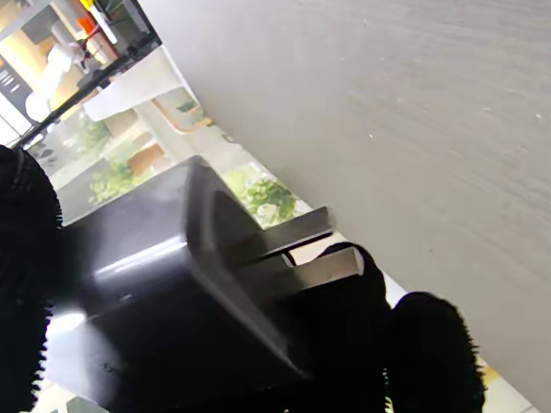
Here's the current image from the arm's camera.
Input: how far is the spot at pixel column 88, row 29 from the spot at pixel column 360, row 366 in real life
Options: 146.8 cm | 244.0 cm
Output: 244.0 cm
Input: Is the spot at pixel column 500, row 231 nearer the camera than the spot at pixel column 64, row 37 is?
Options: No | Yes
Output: Yes
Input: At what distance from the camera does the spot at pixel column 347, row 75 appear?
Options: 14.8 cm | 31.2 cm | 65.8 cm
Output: 31.2 cm
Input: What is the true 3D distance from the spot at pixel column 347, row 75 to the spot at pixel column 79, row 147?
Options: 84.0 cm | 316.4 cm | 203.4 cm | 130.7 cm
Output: 84.0 cm
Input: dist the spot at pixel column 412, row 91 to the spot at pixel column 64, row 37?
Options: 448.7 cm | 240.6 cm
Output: 240.6 cm
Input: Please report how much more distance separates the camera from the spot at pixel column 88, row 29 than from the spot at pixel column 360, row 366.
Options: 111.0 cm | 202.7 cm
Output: 202.7 cm
